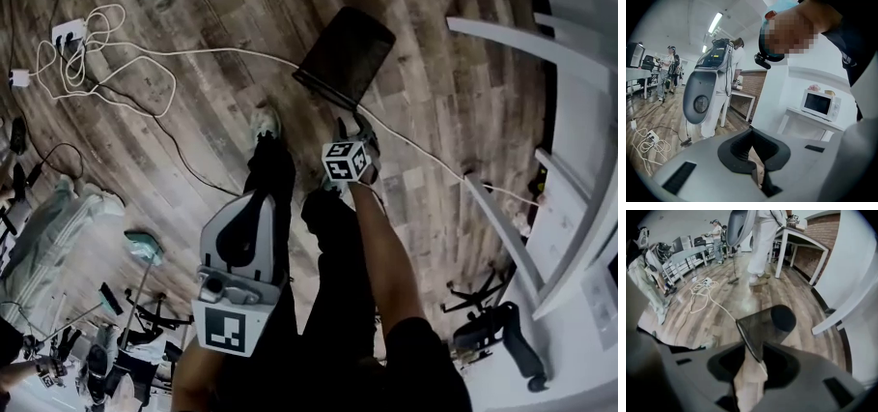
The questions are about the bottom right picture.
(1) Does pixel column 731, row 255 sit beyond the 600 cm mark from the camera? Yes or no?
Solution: No.
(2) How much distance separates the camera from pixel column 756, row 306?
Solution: 56.2 cm.
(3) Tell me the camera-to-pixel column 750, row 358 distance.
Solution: 32.4 cm.
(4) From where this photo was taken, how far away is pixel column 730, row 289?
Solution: 72.5 cm.
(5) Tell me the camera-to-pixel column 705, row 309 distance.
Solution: 53.2 cm.
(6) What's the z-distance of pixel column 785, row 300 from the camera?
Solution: 61.4 cm.
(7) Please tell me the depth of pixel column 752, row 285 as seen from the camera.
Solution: 74.9 cm.
